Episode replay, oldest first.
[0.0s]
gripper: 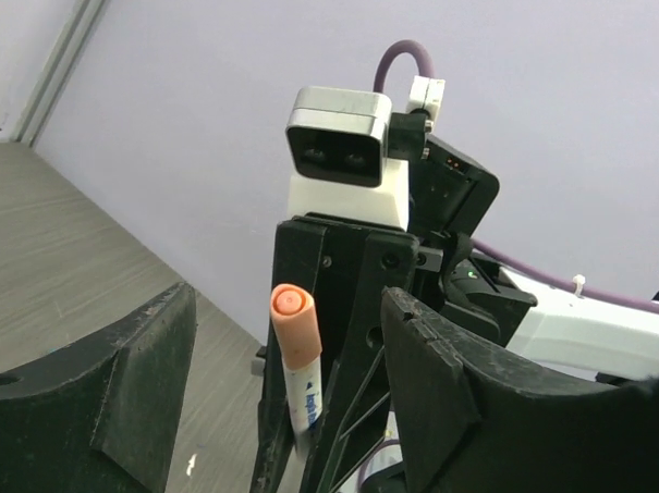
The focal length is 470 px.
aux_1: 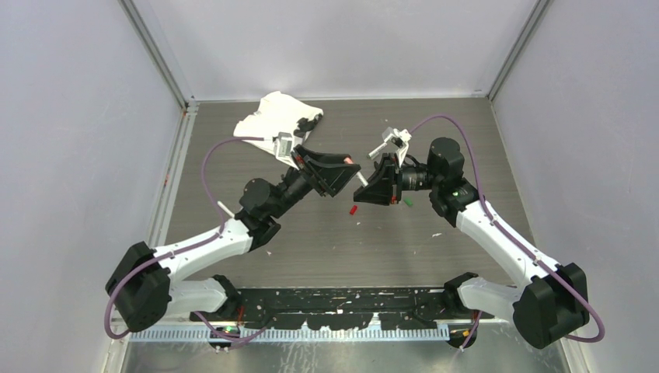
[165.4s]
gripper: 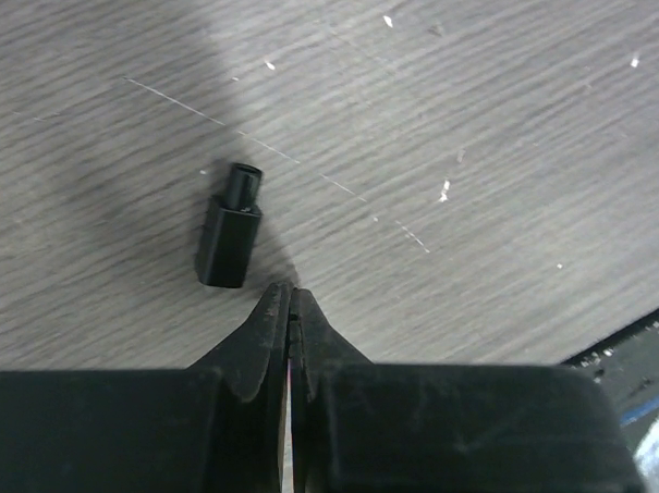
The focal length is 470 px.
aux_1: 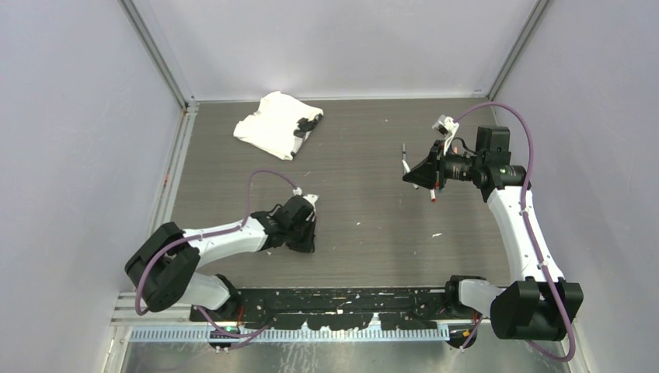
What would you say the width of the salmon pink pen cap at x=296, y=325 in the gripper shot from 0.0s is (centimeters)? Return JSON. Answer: {"answer_cm": 1.2}
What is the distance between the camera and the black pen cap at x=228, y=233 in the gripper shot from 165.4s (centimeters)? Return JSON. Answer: {"answer_cm": 12.7}
